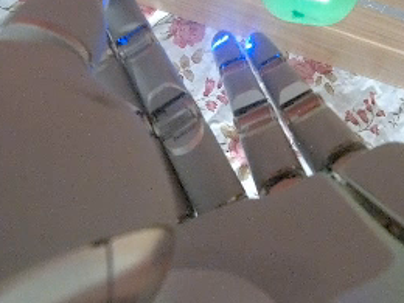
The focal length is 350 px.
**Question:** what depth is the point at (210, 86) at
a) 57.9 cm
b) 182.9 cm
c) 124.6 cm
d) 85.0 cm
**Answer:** a)

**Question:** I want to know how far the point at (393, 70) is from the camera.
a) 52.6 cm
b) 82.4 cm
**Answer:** a)

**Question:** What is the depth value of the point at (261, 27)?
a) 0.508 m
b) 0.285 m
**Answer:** a)

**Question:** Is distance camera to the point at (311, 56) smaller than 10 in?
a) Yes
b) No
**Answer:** b)

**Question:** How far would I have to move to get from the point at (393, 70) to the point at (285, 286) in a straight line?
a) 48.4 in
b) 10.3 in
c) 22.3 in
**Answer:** c)

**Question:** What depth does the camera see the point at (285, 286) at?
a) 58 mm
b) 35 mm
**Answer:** a)

